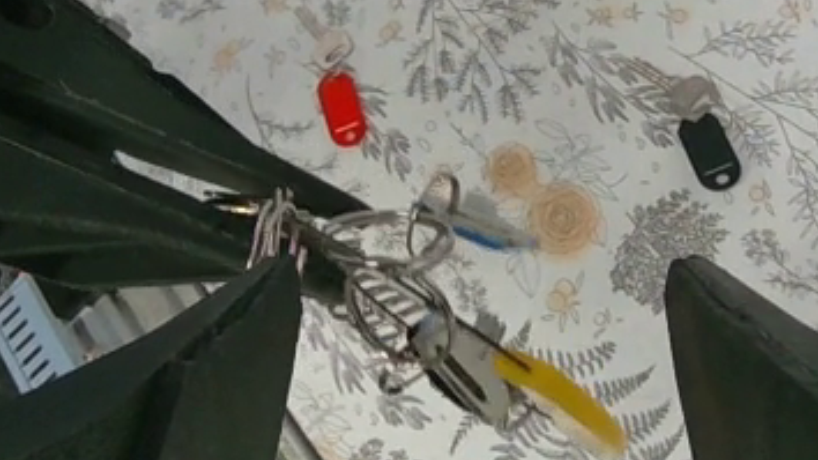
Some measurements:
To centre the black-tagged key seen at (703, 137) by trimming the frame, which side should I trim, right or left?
left
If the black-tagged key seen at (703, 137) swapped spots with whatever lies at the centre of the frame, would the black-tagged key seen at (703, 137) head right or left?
left
